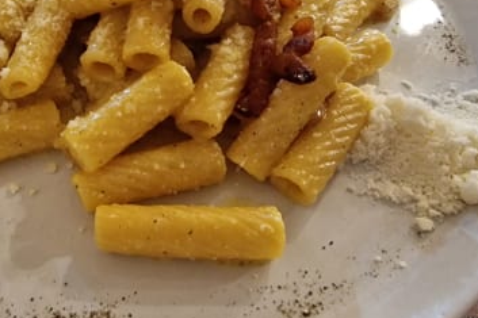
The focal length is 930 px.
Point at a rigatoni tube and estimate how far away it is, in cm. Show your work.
Pixel: (191, 232)
Edges: (95, 228), (285, 236)
Apparent size = √((285 - 95)² + (236 - 228)²) = 190 px
Actual size ≈ 5.5 cm
Distance = focal length × actual size / apparent size = 930 × 5.5 / 190 = 26.9 cm
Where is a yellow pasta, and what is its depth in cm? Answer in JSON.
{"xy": [138, 45], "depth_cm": 30.1}
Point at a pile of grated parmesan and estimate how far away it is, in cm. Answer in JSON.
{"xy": [429, 154], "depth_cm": 28.9}
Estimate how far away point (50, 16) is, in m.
0.32
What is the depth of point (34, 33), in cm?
31.5
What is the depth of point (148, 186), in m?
0.29
